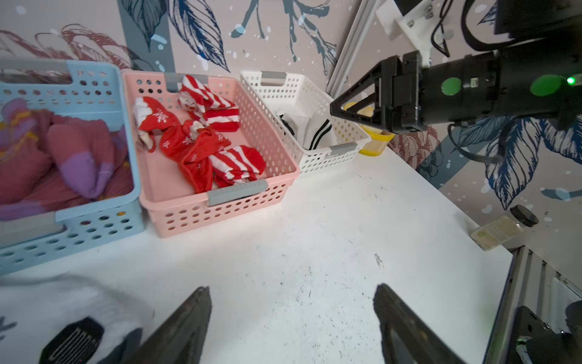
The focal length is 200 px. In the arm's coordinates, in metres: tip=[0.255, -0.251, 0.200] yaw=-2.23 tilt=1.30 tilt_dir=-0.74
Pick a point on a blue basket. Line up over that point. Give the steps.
Blue basket: pixel (98, 223)
Where the gripper would land: (237, 359)
Offset right in the image ≈ -0.171 m
Offset up in the image ≈ 0.092 m
Image right, in the arm's axes = (cos(yaw), sin(yaw)) = (cos(-2.23), sin(-2.23)) = (-0.612, -0.790)
Image up, in the arm's axes = (-sin(yaw), cos(yaw)) = (0.790, -0.612)
Move = offset right × image right + offset up × image up = -0.171 × (-0.612, -0.790) + 0.092 × (0.790, -0.612) = (0.177, 0.079) m
New position = tip + move = (0.255, -0.251) + (0.177, 0.079) = (0.432, -0.172) m
Distance to move = √(0.177² + 0.079²) = 0.194 m
Lined up to begin with (within 0.02 m)? 0.194 ≥ 0.02, so no
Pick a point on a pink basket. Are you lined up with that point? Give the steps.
Pink basket: pixel (180, 210)
Where the gripper would land: (237, 359)
Offset right in the image ≈ -0.097 m
Offset up in the image ≈ 0.118 m
Image right, in the arm's axes = (cos(yaw), sin(yaw)) = (cos(-2.23), sin(-2.23)) = (-0.612, -0.790)
Image up, in the arm's axes = (-sin(yaw), cos(yaw)) = (0.790, -0.612)
Move = offset right × image right + offset up × image up = -0.097 × (-0.612, -0.790) + 0.118 × (0.790, -0.612) = (0.153, 0.004) m
New position = tip + move = (0.255, -0.251) + (0.153, 0.004) = (0.408, -0.247) m
Distance to move = √(0.153² + 0.004²) = 0.153 m
Lined up (within 0.02 m)? 0.153 ≥ 0.02, so no
